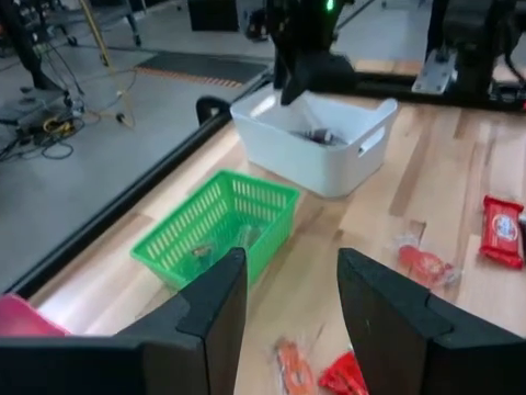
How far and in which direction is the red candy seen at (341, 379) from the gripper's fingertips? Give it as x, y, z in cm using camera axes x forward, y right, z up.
(16.0, 5.1, -11.7)

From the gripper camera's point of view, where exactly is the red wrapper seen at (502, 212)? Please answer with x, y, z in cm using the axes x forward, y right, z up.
(37.9, 26.0, -1.2)

